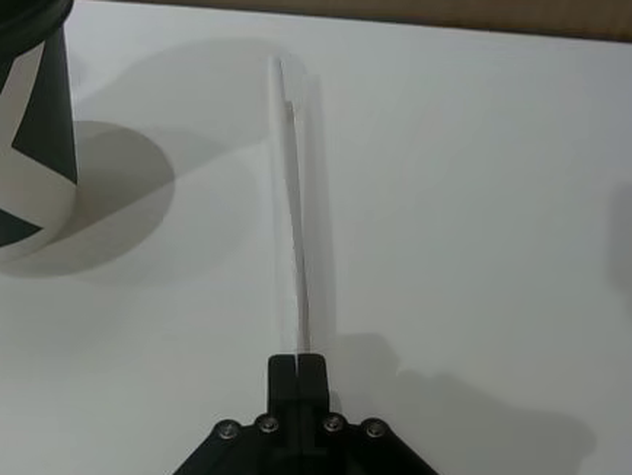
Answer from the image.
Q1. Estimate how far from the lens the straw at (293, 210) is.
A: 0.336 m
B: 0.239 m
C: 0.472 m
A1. B

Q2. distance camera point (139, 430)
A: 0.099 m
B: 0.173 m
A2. B

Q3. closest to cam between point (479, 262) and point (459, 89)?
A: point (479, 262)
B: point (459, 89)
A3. A

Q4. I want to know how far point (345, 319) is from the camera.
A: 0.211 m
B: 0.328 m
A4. A

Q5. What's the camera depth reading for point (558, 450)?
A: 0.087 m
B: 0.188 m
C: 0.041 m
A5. B

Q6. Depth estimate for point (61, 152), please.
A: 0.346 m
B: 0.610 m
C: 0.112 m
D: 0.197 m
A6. D

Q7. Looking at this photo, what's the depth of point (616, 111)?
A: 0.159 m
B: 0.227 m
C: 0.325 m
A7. C

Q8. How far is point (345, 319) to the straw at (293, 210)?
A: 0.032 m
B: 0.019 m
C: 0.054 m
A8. C

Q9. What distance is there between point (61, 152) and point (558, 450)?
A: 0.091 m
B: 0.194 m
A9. B

